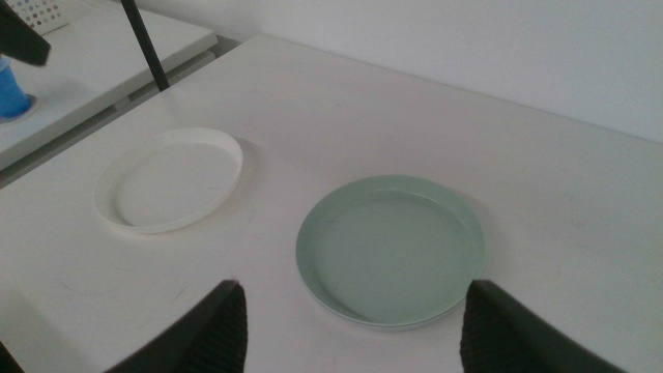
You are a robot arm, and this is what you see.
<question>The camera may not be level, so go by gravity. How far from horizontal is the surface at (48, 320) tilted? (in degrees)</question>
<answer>About 0°.</answer>
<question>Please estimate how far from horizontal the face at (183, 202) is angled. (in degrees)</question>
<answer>About 1°.</answer>
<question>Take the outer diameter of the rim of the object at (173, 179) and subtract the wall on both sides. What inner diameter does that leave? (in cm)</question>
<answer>About 17.7 cm.</answer>
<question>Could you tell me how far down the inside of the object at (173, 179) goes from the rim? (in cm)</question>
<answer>About 1.5 cm.</answer>
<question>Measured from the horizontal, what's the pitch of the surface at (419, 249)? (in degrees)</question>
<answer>About 0°.</answer>
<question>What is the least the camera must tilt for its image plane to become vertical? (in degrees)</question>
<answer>About 44°.</answer>
